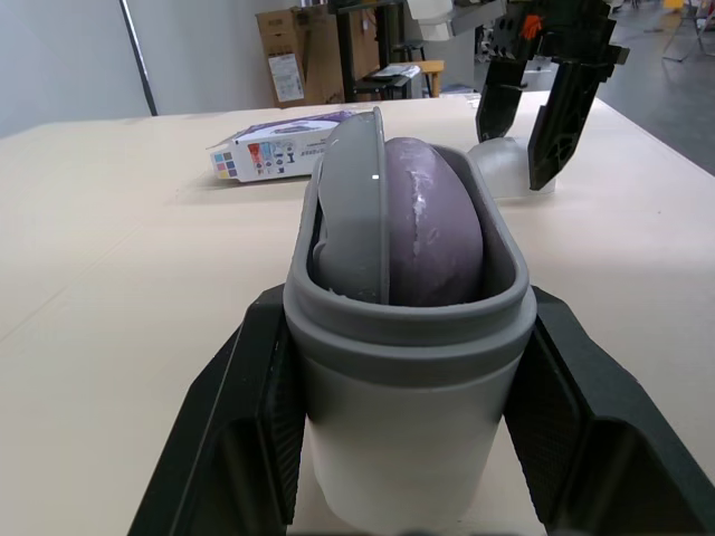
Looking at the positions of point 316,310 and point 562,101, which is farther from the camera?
point 562,101

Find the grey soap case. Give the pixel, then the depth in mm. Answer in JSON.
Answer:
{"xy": [408, 424], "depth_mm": 70}

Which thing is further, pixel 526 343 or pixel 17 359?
pixel 17 359

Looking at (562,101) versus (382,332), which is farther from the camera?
(562,101)

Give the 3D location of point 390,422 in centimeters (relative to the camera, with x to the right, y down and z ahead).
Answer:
(0.5, 2.5, 7.0)

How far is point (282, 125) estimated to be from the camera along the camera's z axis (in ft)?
1.281

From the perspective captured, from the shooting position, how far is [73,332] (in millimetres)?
217

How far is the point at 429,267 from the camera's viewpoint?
7.1cm

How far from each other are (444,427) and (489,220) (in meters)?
0.037

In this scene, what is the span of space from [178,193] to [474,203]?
0.344 meters

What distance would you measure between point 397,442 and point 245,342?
0.100 feet

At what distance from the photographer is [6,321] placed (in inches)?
9.10

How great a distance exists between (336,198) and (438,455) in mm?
48

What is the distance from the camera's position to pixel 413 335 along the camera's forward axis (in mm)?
60

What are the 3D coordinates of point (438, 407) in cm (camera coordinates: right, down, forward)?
(1.2, 2.1, 6.7)

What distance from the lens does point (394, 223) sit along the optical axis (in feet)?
0.233

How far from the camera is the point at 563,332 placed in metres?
0.069

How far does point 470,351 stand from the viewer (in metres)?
0.061
